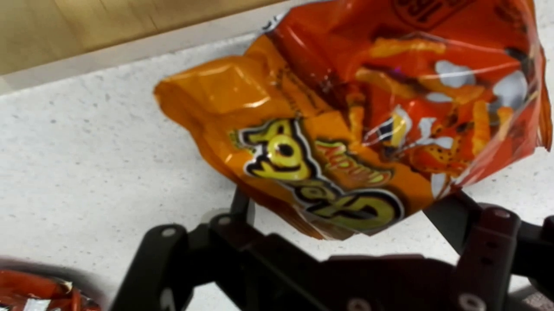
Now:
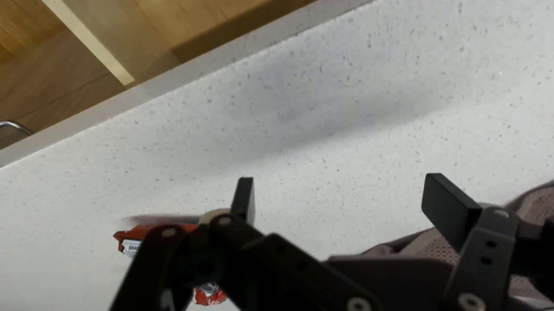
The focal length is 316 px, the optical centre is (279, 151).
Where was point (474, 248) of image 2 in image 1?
on the gripper
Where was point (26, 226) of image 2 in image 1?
out of view
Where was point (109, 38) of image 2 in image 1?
out of view
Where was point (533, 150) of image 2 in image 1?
hidden
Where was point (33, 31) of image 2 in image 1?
out of view
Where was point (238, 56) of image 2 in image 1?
[94, 68]
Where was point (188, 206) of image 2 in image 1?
[40, 252]
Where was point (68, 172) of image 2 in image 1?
out of view
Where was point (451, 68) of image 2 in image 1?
hidden
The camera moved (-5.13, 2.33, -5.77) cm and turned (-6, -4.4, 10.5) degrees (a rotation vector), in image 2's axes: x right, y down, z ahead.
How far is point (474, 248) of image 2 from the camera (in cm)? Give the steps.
In image 1: it moves with the camera, so can't triangulate
Depth by eye ≈ 8.7 cm
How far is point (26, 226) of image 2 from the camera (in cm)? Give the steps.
In image 1: out of view, so can't triangulate
Depth by eye ≈ 32.5 cm
